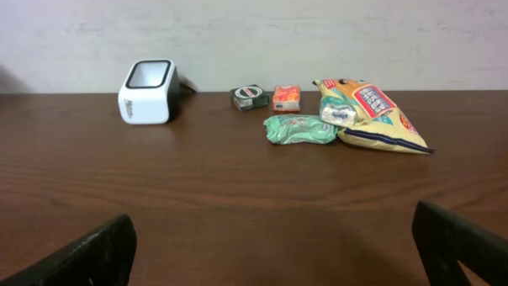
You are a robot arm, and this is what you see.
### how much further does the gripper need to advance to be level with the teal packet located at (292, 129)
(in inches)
Around 12in forward.

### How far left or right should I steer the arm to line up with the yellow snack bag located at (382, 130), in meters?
Should be 0.16m to the right.

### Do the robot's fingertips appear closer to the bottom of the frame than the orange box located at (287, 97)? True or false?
True.

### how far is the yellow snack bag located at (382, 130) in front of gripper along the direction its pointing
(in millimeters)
Looks like 275mm.

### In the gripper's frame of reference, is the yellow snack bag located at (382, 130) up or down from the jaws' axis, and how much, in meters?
For the arm to point straight at the yellow snack bag located at (382, 130), its up/down shift in gripper coordinates is 0.08m down.

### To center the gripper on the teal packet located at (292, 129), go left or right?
That's right.

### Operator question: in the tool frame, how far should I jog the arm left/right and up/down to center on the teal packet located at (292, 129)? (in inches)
The in-plane displacement from the gripper axis to the teal packet located at (292, 129) amounts to 1in to the right and 4in down.

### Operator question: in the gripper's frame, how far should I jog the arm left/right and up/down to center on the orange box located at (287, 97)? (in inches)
Aligning the claw with the orange box located at (287, 97) in the gripper's frame takes 1in to the right and 3in down.

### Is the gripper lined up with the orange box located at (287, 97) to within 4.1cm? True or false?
false

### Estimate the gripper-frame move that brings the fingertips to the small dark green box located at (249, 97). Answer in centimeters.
Shift 4cm to the left, 8cm down and 43cm forward.

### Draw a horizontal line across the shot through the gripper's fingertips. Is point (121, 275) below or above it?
Point (121, 275) appears below the gripper's fingertips in the shot.

